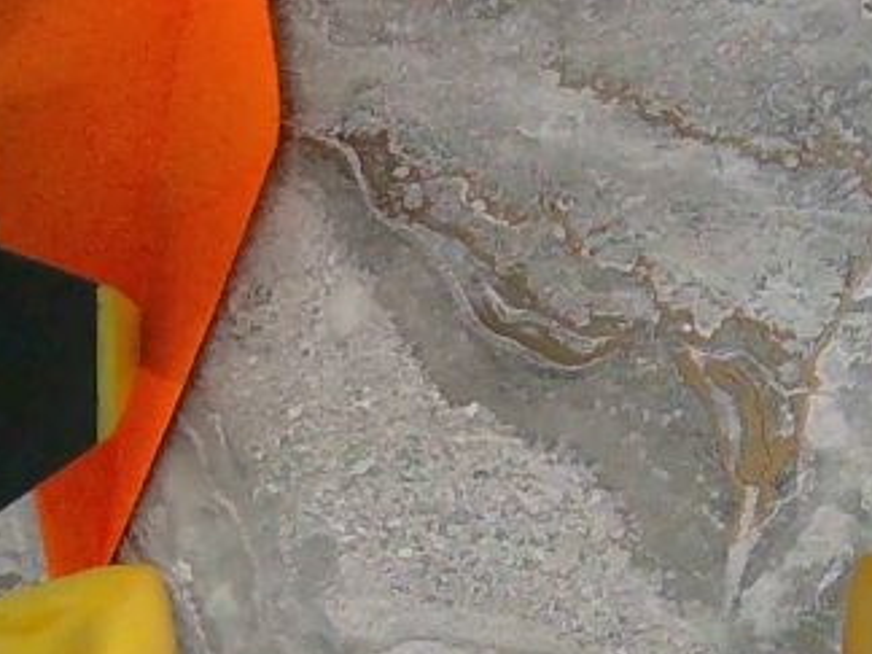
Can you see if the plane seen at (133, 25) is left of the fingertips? Yes.
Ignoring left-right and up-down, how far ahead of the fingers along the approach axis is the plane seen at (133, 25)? The plane seen at (133, 25): 0.195 m.
